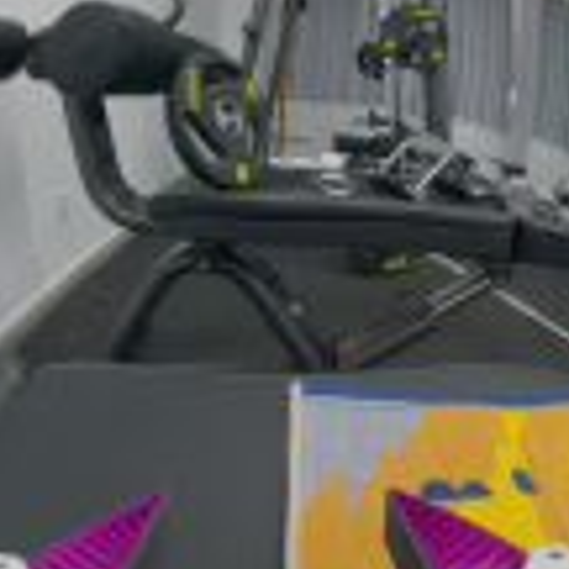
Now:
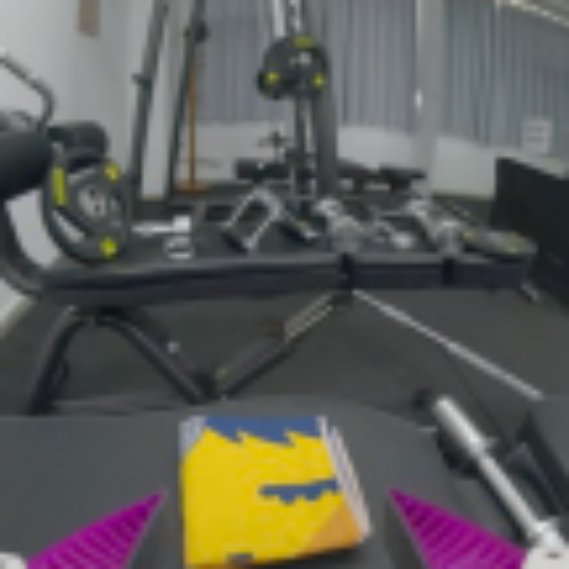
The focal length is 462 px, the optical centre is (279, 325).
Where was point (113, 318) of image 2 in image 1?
[229, 264]
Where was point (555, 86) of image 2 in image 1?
out of view
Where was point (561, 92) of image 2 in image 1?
out of view
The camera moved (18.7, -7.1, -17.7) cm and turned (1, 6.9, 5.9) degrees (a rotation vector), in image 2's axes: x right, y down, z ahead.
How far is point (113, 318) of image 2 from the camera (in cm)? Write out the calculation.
Match in image 1: (229, 264)
Lens distortion: too large to triangulate
Estimated depth ≈ 107.2 cm
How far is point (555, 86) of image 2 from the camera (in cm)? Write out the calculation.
Match in image 1: out of view, so can't triangulate
Estimated depth ≈ 433.1 cm
